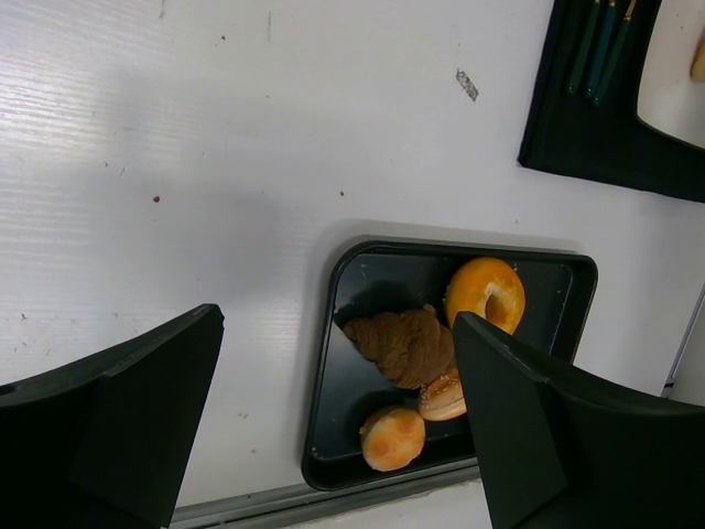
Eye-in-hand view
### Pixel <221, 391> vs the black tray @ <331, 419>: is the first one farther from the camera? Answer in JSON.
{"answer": false}

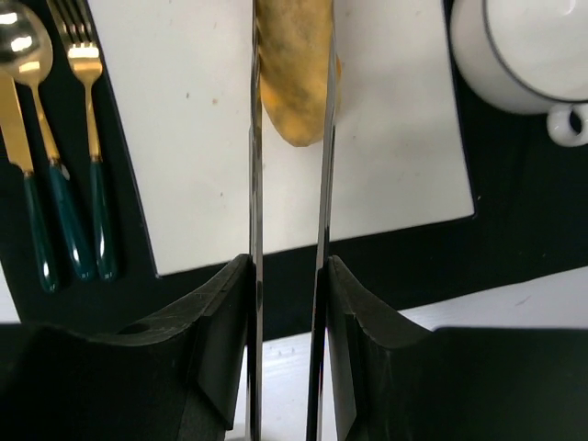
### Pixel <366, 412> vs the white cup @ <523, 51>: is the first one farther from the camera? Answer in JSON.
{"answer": false}

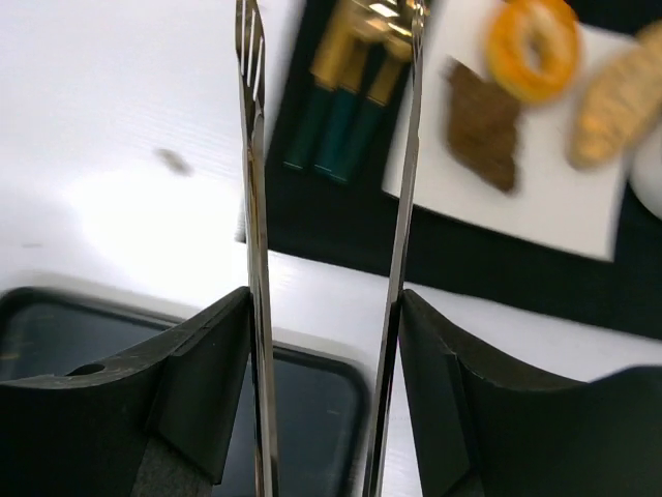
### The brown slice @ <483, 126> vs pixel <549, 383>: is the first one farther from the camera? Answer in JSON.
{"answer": true}

